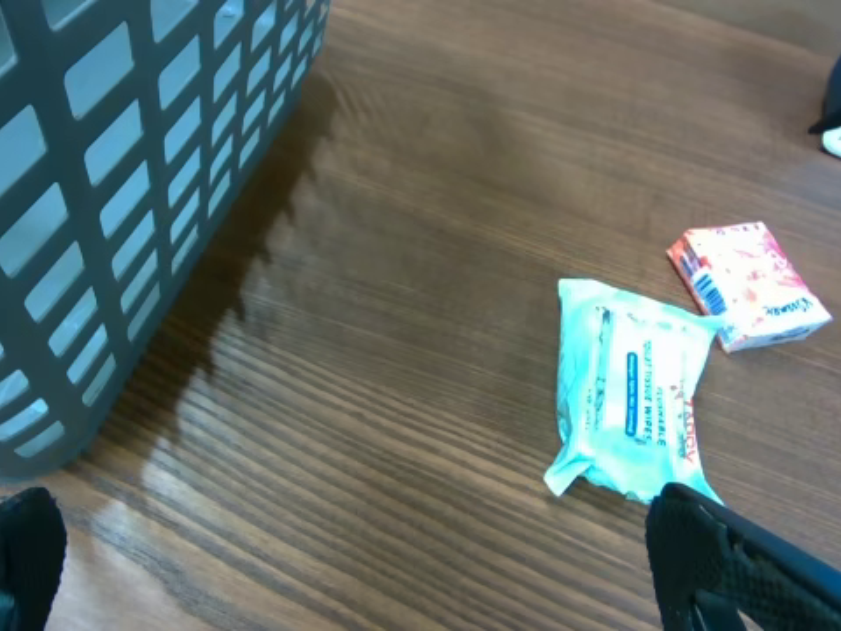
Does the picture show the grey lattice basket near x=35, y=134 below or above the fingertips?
The grey lattice basket near x=35, y=134 appears above the fingertips in the picture.
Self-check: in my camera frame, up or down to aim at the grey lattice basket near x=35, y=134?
Up from the camera's view.
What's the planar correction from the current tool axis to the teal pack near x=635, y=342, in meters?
Shift 0.136 m to the right and 0.062 m down.
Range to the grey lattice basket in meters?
It's roughly 0.126 m from the lens.
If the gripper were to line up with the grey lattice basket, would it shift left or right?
Looks like left.
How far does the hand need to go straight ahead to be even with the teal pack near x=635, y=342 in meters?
Approximately 0.174 m.
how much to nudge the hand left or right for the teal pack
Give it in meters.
For the teal pack: 0.136 m to the right.
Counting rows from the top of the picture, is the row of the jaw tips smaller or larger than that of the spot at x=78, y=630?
The row number is smaller for the jaw tips.
